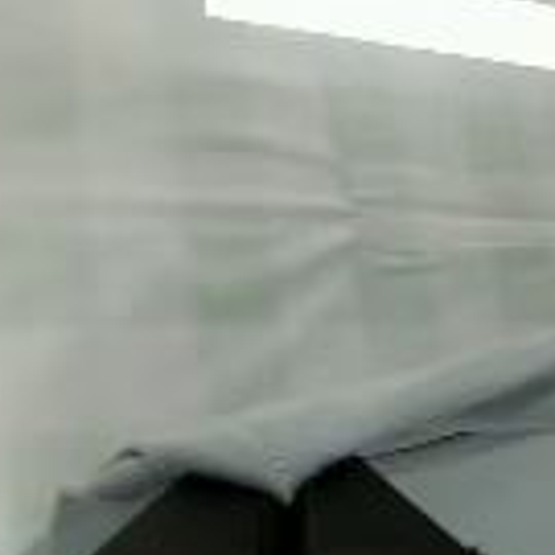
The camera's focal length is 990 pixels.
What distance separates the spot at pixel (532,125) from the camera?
51.7cm

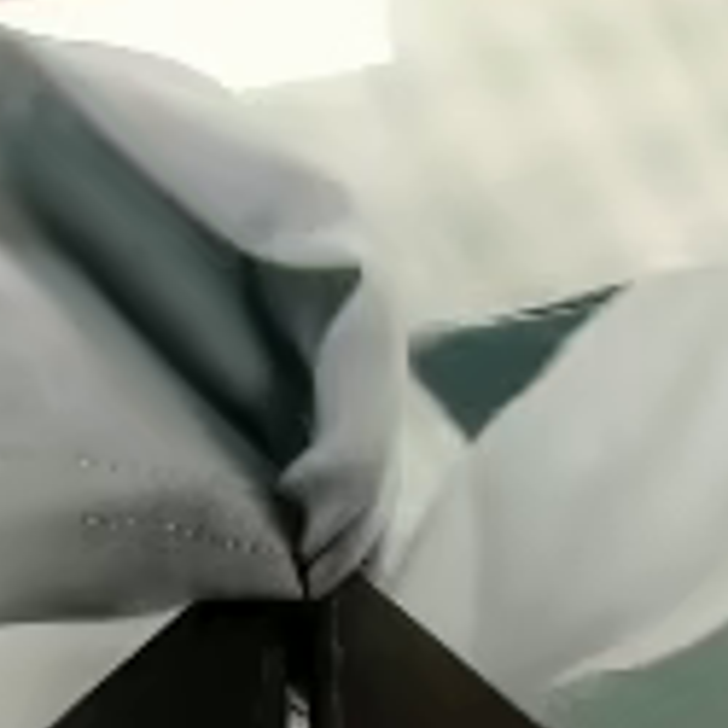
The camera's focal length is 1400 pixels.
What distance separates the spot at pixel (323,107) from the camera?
73.2cm

